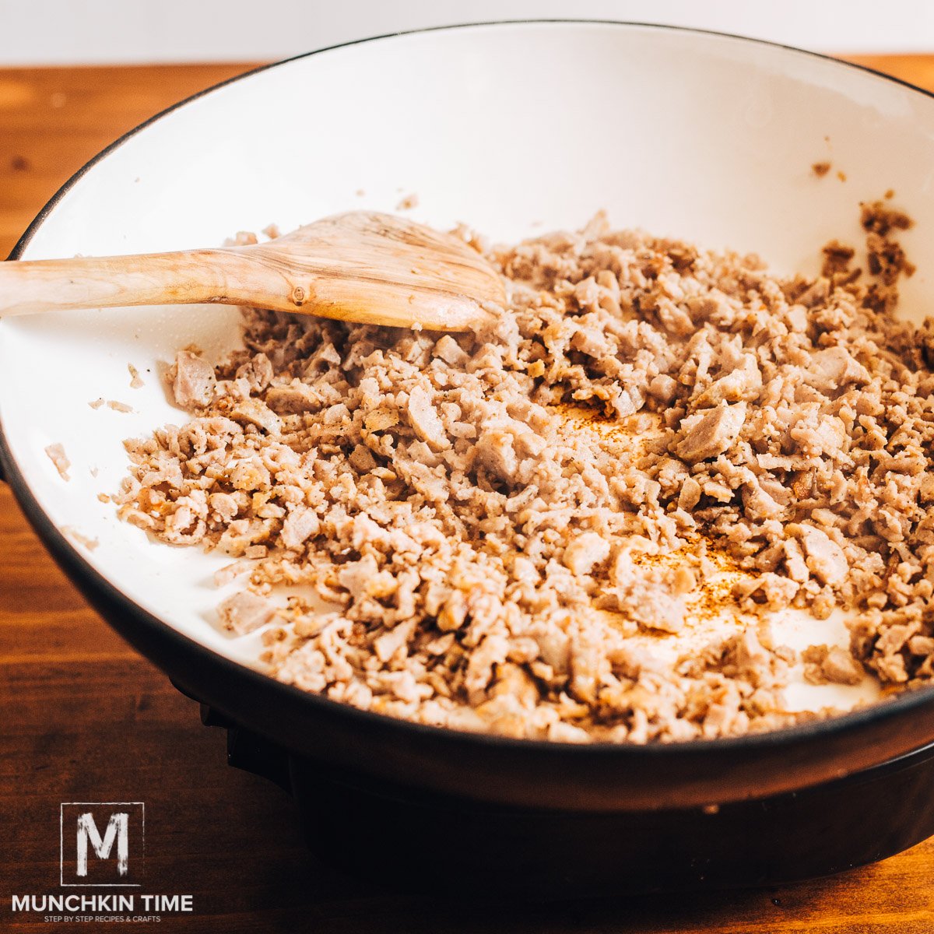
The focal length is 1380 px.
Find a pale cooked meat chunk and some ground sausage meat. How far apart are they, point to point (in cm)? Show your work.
Pale cooked meat chunk: pixel (192, 380), depth: about 44.0 cm
Ground sausage meat: pixel (571, 510), depth: about 39.6 cm
Offset across the image: about 12.4 cm
Depth offset = 44.0 - 39.6 = 4.4 cm
Straight-line distance = sqrt(offset across the image^2 + depth offset^2) = sqrt(12.4^2 + 4.4^2) = 13.2 cm
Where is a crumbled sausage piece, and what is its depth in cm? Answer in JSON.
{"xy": [244, 612], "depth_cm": 36.4}
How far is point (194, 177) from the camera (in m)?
0.472
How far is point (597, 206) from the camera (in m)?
0.530
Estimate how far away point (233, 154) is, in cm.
48.4
